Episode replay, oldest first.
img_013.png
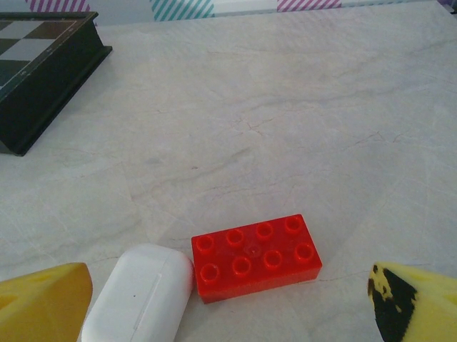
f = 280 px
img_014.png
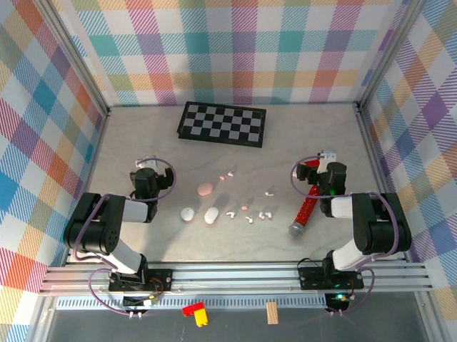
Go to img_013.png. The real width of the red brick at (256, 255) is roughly 0.03 m.
